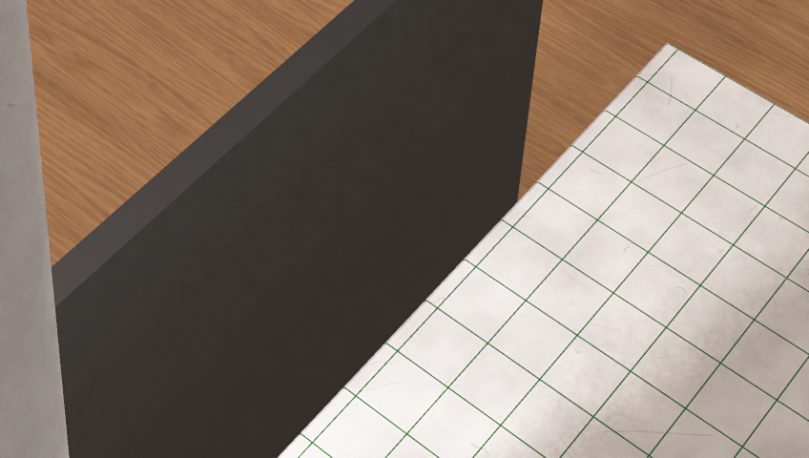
Operator: Farther one, the spot at (x=135, y=159) or the spot at (x=37, y=330)?
Robot: spot at (x=135, y=159)
Operator: The spot at (x=53, y=231) vs the spot at (x=5, y=457): is the first one nearer the camera? Answer yes or no.
Robot: No
Operator: Distance from camera: which is greater, the spot at (x=5, y=363) or the spot at (x=236, y=176)?
Robot: spot at (x=236, y=176)
Operator: distance from camera to the spot at (x=16, y=407) (cm)? Number only.
Robot: 26.5
Operator: What's the 3D distance the spot at (x=236, y=176) to the spot at (x=37, y=330) (cm)? Number only.
Robot: 54.6
Operator: How far is it from the spot at (x=5, y=457) over to the spot at (x=135, y=159) (cm)? Number only.
Robot: 183.2
